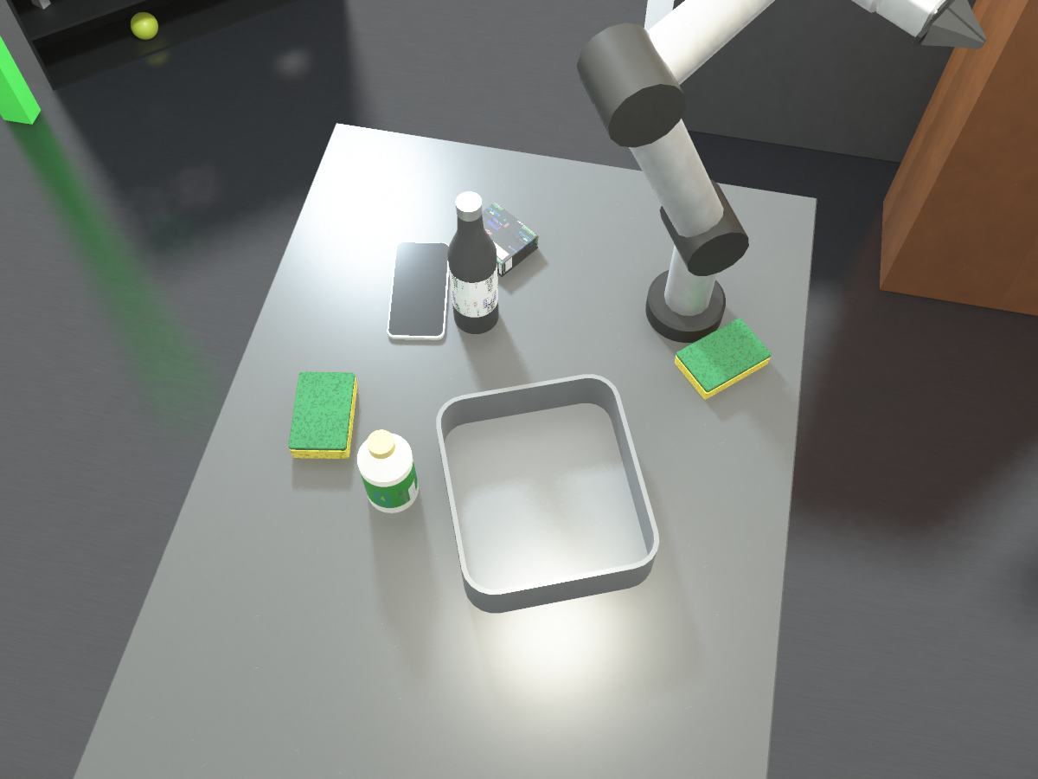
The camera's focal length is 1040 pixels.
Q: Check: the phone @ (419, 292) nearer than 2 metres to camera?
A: yes
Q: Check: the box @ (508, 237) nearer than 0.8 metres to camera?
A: no
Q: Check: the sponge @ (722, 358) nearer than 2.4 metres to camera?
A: yes
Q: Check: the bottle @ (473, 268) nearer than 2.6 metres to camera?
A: yes
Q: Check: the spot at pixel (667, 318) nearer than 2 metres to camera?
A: yes
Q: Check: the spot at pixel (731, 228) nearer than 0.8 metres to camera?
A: no
